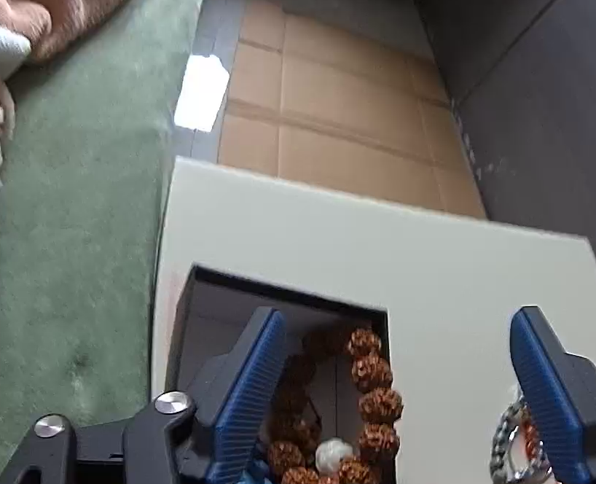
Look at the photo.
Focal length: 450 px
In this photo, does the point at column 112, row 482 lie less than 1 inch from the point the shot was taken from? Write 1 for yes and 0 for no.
0
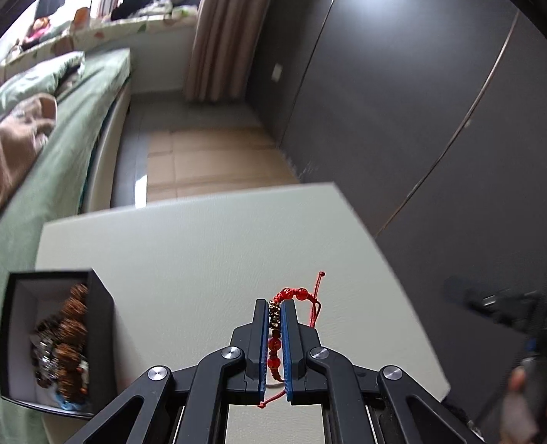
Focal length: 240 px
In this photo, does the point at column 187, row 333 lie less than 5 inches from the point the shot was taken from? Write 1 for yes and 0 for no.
0
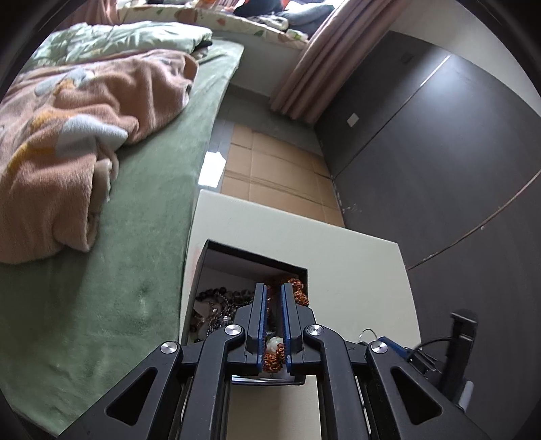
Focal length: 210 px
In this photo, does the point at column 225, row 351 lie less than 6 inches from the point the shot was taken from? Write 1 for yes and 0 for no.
1
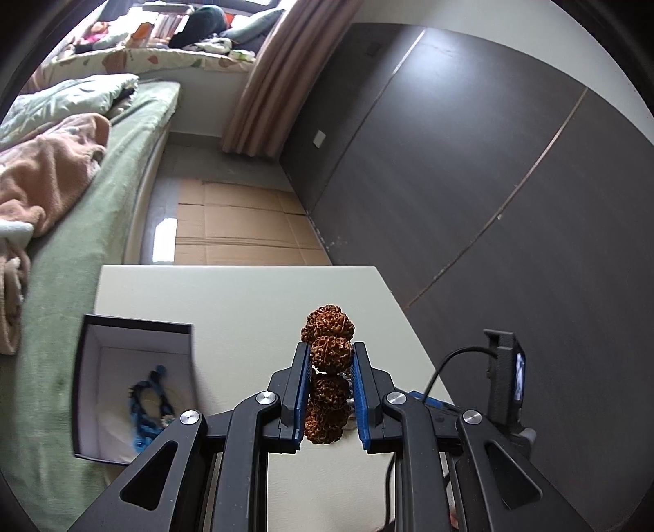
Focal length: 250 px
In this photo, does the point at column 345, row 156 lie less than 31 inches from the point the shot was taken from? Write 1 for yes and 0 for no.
0
